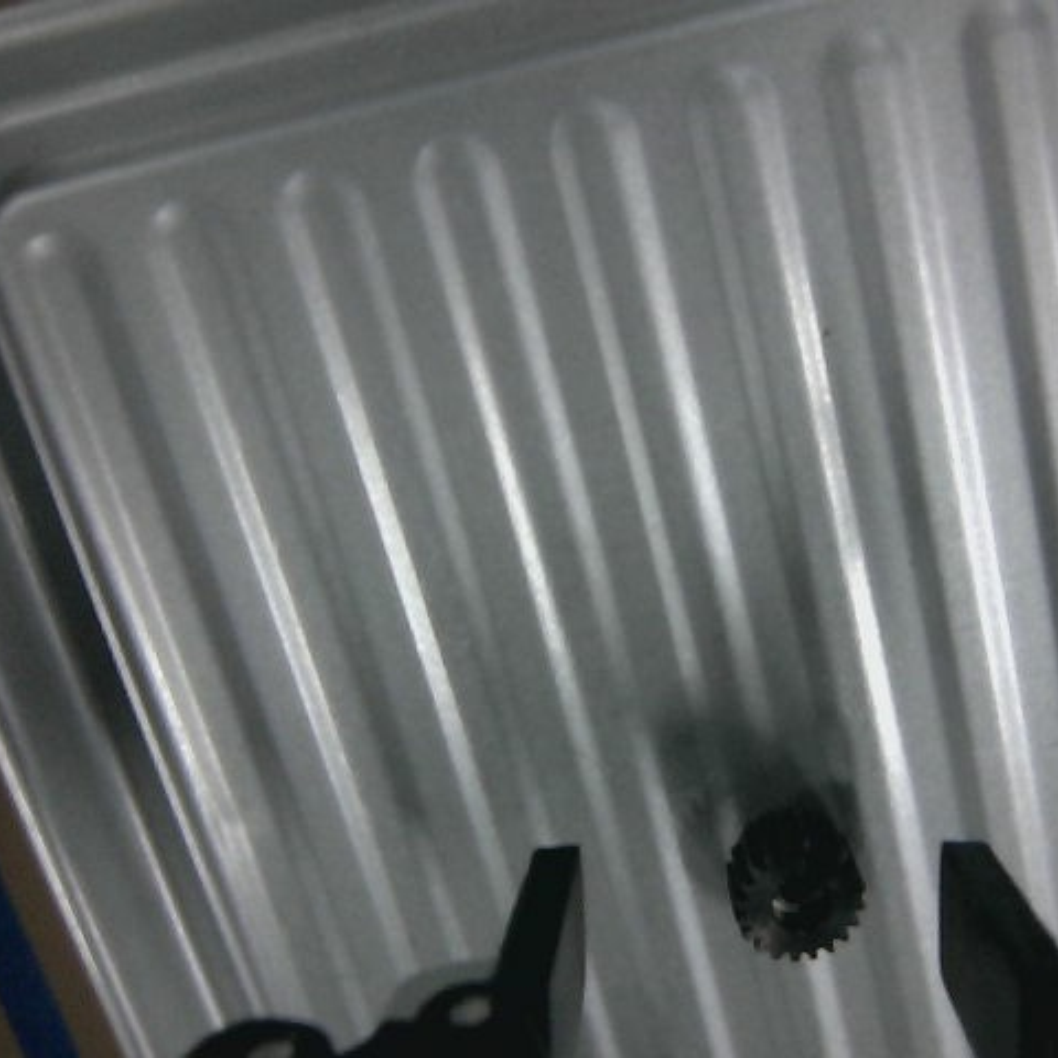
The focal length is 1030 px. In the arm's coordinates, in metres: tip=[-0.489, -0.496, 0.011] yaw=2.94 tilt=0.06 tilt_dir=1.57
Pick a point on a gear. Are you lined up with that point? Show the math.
Gear: at (794, 876)
Spot straight below the gripper: (756, 886)
Error right in the image ≈ 0.006 m
Error up in the image ≈ 0.000 m
Image right, in the arm's axes = (cos(yaw), sin(yaw)) = (cos(2.94), sin(2.94)) = (-0.980, 0.200)
Image up, in the arm's axes = (-sin(yaw), cos(yaw)) = (-0.200, -0.980)
Move = error right × image right + error up × image up = 0.006 × (-0.980, 0.200) + 0.000 × (-0.200, -0.980) = (-0.006, 0.001) m
New position = tip + move = (-0.489, -0.496) + (-0.006, 0.001) = (-0.495, -0.495) m
Distance to move = √((-0.006)² + 0.001²) = 0.006 m
Lined up (within 0.02 m)? 0.006 < 0.02, so yes
